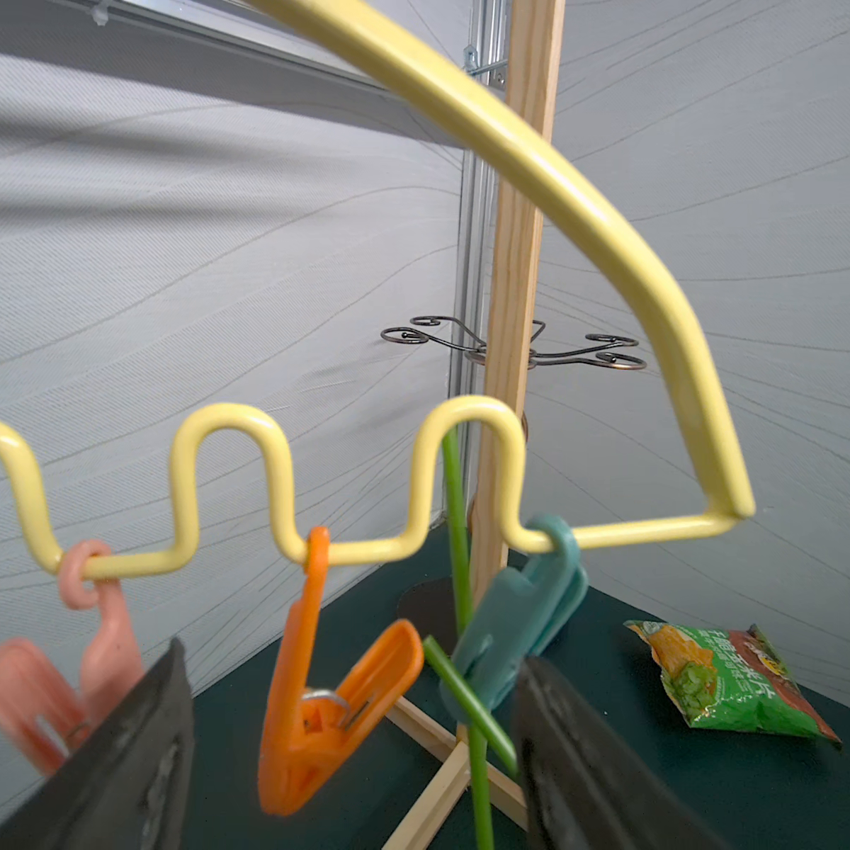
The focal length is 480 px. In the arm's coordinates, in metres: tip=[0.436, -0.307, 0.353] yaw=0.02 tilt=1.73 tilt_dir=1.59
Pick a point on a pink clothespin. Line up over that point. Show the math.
Pink clothespin: pixel (27, 690)
Going straight down, the gripper lands at: (357, 748)
Offset right in the picture ≈ -0.062 m
Offset up in the picture ≈ -0.006 m (as if seen from straight overhead; perspective puts the point's pixel above the landing spot)
Picture right, in the arm's axes = (cos(yaw), sin(yaw)) = (cos(0.02), sin(0.02)) = (1.000, 0.020)
Picture up, in the arm's axes = (-sin(yaw), cos(yaw)) = (-0.020, 1.000)
Move = offset right × picture right + offset up × picture up = -0.062 × (1.000, 0.020) + (-0.006) × (-0.020, 1.000) = (-0.062, -0.007) m
Goal = tip + move = (0.436, -0.307) + (-0.062, -0.007) = (0.374, -0.314) m
Length of the move = √((-0.062)² + (-0.007)²) = 0.062 m
Lined up to begin with (within 0.02 m)? 0.062 ≥ 0.02, so no
